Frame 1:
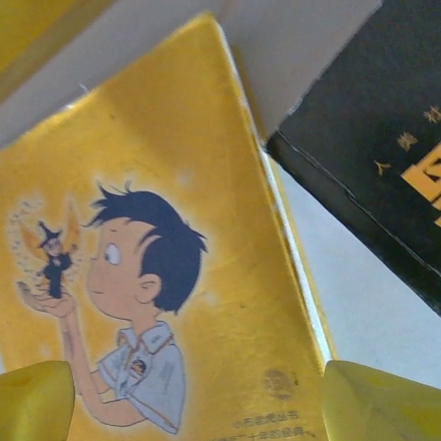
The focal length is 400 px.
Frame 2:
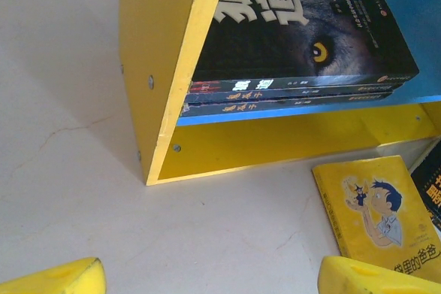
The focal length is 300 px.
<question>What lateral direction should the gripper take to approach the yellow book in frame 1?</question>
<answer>left</answer>
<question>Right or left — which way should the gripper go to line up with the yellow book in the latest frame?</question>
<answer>right</answer>
